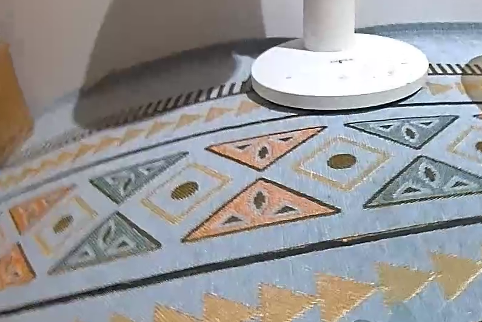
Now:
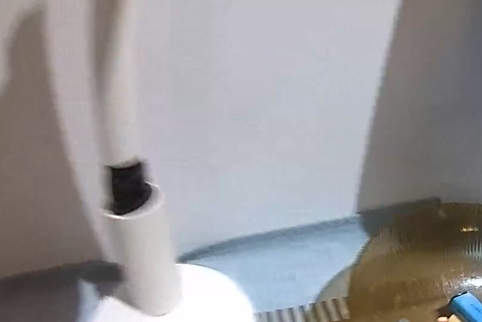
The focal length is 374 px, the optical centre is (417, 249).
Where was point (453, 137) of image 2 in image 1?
out of view
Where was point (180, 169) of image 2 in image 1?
out of view
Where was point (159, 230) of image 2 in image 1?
out of view
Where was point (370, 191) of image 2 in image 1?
out of view
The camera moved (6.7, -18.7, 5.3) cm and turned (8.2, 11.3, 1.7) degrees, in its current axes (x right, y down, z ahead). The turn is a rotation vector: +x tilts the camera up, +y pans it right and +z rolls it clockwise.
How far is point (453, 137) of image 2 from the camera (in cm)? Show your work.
In image 1: out of view, so can't triangulate
Depth ≈ 38.2 cm
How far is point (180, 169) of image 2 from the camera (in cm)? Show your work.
In image 1: out of view, so can't triangulate
Depth ≈ 26.4 cm
